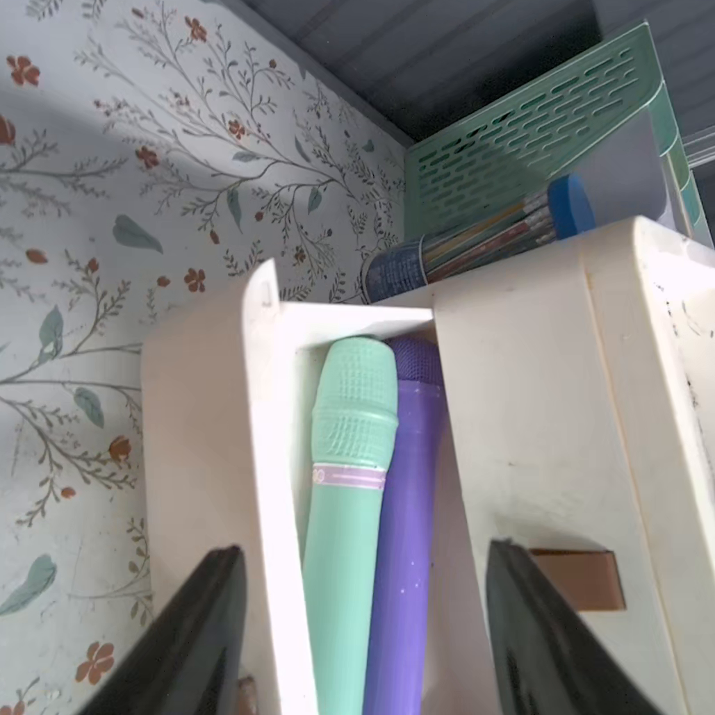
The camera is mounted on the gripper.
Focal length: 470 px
How far is the green microphone seen at (354, 420) laterally from where the fingertips are? Measure in millimetres.
3 millimeters to the left
to get to the purple microphone seen at (395, 658), which way does the gripper go and how far on each axis
Measure in millimetres.
16 millimeters to the right, 148 millimeters down, 63 millimeters forward
Would moving the gripper 200 millimeters in its pointing direction leave it still before the green microphone seen at (354, 420)?
Nope
